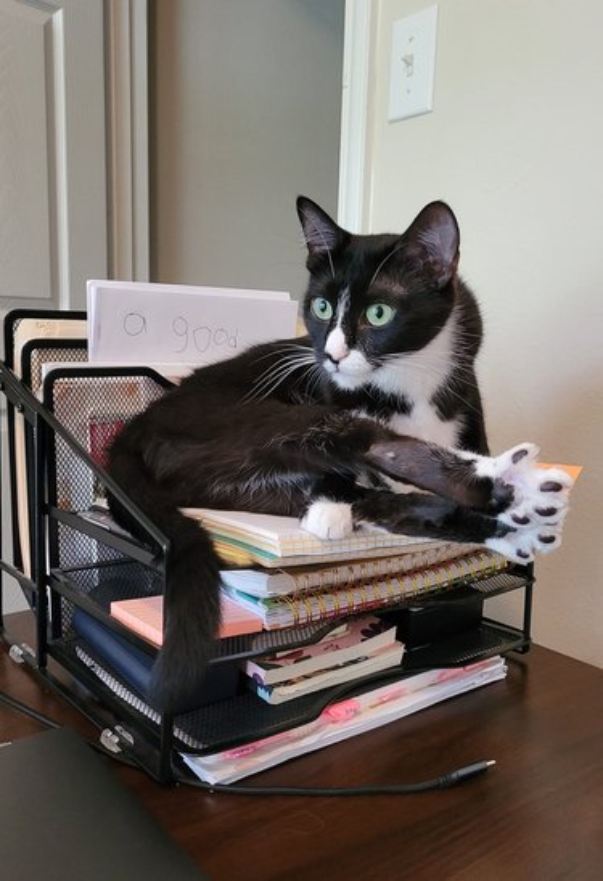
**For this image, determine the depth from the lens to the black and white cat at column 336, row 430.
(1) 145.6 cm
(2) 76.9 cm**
(2) 76.9 cm

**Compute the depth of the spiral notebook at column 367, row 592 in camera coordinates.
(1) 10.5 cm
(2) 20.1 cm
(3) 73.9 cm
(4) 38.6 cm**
(3) 73.9 cm

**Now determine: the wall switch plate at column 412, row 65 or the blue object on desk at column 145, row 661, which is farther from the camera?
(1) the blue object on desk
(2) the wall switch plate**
(2) the wall switch plate

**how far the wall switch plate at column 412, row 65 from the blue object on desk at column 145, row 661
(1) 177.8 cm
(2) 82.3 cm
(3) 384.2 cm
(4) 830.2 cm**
(2) 82.3 cm

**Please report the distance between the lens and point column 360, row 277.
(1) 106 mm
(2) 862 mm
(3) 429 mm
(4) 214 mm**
(2) 862 mm

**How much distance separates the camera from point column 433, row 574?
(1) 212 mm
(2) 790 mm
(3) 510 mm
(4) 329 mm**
(2) 790 mm

